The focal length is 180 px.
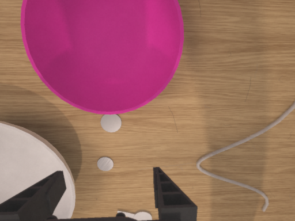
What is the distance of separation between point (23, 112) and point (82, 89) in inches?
3.34

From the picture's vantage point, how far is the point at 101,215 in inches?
10.12

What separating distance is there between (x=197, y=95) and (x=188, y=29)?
0.073 meters

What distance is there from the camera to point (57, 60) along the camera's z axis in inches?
6.81

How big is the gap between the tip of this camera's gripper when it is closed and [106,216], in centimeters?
15.3

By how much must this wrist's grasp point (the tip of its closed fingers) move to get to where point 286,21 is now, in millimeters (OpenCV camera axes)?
(179, -149, 43)

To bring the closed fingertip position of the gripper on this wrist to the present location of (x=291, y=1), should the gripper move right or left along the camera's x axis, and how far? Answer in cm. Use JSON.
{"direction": "right", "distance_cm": 17.9}

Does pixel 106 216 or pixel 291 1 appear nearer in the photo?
pixel 291 1

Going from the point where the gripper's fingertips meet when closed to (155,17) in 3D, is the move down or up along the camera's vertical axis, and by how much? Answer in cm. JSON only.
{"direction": "up", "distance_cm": 14.4}

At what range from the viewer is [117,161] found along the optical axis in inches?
9.11

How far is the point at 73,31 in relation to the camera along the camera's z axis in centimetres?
17.8

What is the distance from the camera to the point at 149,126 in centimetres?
21.8

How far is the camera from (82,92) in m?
0.179

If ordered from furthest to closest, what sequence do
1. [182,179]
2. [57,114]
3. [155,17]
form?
[182,179] → [57,114] → [155,17]

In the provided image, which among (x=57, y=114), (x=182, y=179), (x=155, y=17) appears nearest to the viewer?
(x=155, y=17)

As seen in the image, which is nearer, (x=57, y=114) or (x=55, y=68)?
(x=55, y=68)

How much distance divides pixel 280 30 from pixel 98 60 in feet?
0.648

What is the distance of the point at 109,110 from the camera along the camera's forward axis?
0.171 meters

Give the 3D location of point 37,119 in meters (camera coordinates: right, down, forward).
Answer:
(-0.130, 0.011, 0.210)

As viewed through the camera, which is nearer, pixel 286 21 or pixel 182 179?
pixel 286 21

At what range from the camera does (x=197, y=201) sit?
257mm

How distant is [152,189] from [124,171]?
0.047 m

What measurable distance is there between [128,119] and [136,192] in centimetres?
10.9

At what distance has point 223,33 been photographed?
189 mm

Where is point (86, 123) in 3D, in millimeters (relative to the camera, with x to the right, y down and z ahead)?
(-74, 16, 214)

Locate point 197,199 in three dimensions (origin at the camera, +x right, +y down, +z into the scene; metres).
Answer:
(0.072, 0.128, 0.256)

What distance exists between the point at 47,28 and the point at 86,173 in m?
0.175
